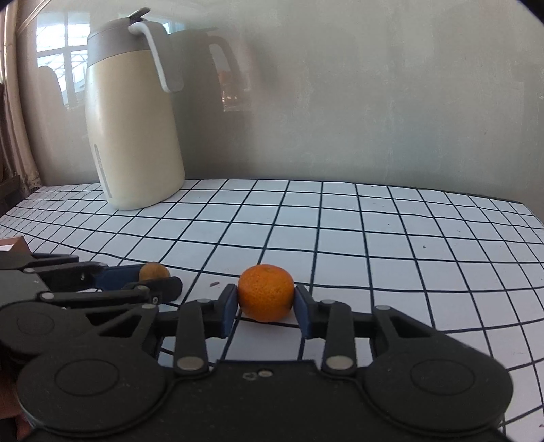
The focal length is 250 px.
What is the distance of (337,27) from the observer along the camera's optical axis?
0.253 metres

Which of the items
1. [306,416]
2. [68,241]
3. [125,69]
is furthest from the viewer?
[68,241]

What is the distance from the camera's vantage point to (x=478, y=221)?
239 millimetres

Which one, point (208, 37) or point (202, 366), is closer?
point (202, 366)

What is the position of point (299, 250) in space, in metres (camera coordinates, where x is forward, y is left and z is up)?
(0.227, -0.030, -0.017)

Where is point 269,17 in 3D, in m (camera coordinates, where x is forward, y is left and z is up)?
(0.263, -0.005, 0.301)

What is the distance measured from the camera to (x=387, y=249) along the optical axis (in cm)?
21.6

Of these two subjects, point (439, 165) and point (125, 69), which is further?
point (439, 165)

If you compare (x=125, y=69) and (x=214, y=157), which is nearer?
(x=125, y=69)

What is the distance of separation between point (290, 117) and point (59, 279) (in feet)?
1.113

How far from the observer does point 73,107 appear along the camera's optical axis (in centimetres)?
40.5

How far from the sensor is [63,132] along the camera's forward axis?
447 mm

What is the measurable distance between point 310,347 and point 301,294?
50 mm

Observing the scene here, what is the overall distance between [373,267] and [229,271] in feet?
0.399

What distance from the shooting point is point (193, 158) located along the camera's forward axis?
0.412 meters

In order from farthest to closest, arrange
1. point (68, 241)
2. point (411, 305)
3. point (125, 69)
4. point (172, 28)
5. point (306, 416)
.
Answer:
point (172, 28) → point (68, 241) → point (125, 69) → point (411, 305) → point (306, 416)

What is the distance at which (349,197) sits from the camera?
1.005 ft

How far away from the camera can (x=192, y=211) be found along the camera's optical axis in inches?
12.00

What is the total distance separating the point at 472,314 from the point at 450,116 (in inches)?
11.44

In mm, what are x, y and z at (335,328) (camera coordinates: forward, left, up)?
(75, -22, -31)

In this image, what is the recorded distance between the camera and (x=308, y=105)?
0.325 meters

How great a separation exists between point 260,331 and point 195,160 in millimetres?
336

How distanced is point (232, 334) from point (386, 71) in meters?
0.361
